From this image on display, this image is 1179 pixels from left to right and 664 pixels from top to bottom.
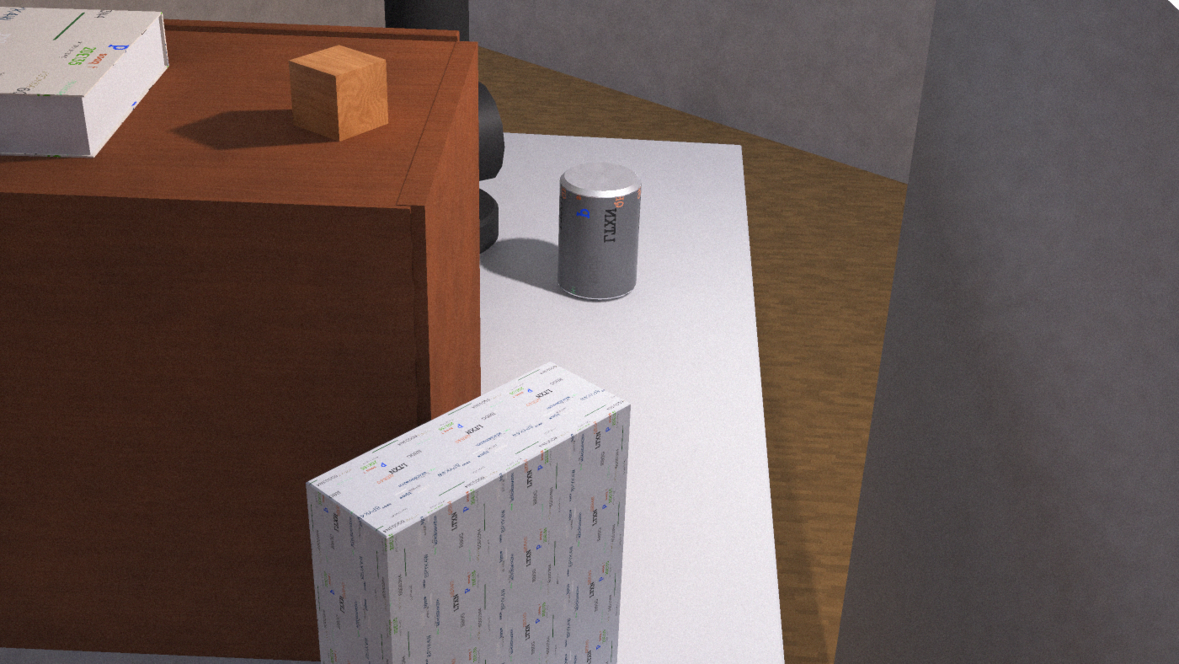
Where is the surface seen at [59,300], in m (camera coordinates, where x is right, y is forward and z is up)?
(-0.282, 0.743, 0.017)

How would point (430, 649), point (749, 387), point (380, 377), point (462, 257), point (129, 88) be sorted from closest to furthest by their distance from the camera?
1. point (430, 649)
2. point (380, 377)
3. point (129, 88)
4. point (462, 257)
5. point (749, 387)

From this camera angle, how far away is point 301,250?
0.725 m

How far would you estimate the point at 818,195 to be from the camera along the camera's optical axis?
376.0 cm

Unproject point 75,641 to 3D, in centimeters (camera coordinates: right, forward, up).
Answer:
(-31.7, 86.1, -19.1)

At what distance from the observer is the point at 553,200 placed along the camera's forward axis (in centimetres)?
148.0

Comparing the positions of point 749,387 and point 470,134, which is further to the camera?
point 749,387

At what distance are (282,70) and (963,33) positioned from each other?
0.776 m

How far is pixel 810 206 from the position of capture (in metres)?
3.695

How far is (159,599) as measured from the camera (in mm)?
842

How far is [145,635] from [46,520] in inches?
3.84

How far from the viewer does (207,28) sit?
1021mm

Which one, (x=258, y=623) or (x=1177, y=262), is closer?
(x=1177, y=262)

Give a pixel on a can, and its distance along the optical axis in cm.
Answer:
(599, 231), 124.7 cm

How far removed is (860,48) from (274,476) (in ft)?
10.653

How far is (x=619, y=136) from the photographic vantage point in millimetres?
4086

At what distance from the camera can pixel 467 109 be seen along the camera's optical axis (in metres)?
0.903

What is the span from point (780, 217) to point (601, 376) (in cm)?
252.3
